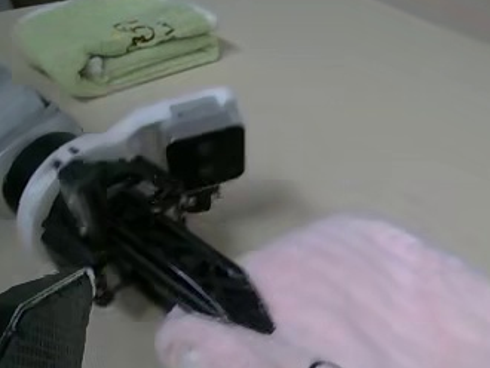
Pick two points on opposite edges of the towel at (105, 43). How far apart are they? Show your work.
Physical size ≈ 16.4 cm
Edges: (30, 61), (212, 19)
Apparent size = √((212 − 30)² + (61 − 19)²) = 187 px
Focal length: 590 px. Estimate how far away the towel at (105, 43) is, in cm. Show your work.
Depth = focal length × physical size ÷ apparent size = 590 × 16.4 ÷ 187 = 51.7 cm
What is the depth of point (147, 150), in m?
0.270
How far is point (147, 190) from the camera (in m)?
0.257
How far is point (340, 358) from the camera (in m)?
0.241
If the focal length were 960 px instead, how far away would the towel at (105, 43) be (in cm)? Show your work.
Depth = focal length × physical size ÷ apparent size = 960 × 16.4 ÷ 187 = 84.2 cm
